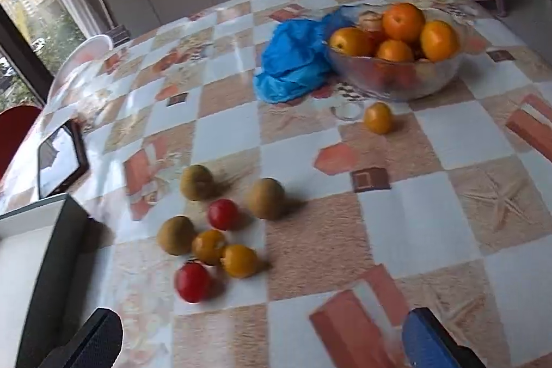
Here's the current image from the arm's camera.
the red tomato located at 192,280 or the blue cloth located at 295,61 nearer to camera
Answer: The red tomato.
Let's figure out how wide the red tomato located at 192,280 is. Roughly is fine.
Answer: 2cm.
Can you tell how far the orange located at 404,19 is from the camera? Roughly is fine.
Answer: 22cm.
